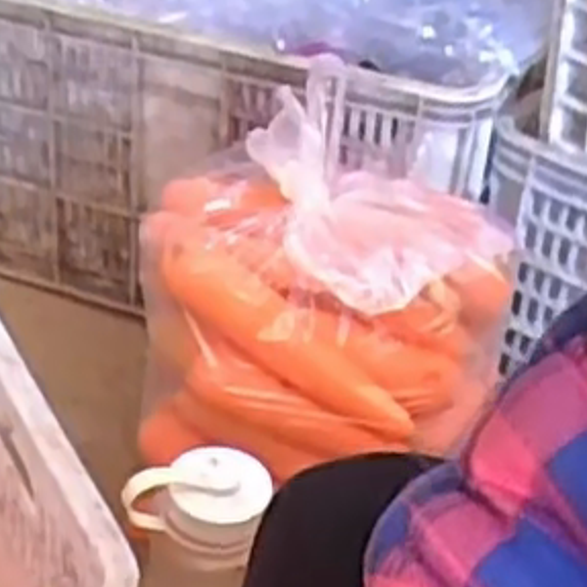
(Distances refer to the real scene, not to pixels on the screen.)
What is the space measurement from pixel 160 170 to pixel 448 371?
0.365m

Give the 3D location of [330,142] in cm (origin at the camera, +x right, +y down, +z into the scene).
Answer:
(2.6, -10.9, 92.6)

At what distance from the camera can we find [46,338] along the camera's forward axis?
1272 millimetres

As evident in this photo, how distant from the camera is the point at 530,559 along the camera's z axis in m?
0.262

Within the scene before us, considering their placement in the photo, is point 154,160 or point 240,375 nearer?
point 240,375

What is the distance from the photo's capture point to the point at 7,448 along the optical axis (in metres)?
0.711

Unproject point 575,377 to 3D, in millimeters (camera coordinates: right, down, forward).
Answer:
(60, 18, 273)

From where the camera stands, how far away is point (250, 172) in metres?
0.894

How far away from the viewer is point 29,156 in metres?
1.179

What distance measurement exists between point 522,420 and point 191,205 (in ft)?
2.091

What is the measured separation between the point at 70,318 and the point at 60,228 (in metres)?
0.100

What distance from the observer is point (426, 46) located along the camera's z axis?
1021mm

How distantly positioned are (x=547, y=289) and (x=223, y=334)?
0.371 m

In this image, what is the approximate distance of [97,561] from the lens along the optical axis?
0.593 m

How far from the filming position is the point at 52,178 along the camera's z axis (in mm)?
1171

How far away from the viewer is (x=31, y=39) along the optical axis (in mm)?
1108

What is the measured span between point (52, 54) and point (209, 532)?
0.526 m

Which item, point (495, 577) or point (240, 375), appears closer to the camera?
point (495, 577)

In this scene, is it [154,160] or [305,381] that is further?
[154,160]

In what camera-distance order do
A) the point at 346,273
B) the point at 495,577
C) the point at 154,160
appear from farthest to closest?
the point at 154,160 > the point at 346,273 > the point at 495,577

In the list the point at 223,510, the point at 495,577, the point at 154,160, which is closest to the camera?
the point at 495,577

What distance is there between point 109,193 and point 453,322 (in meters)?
0.440

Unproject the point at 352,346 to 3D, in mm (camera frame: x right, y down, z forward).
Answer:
(39, 35, 838)
